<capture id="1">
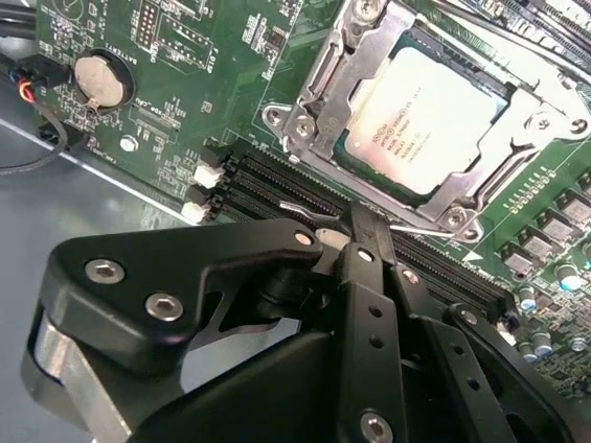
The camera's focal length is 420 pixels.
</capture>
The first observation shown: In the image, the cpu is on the right.
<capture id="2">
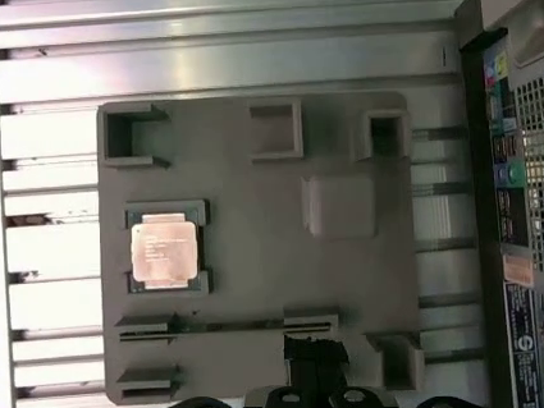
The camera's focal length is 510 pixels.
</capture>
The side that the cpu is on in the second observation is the left.
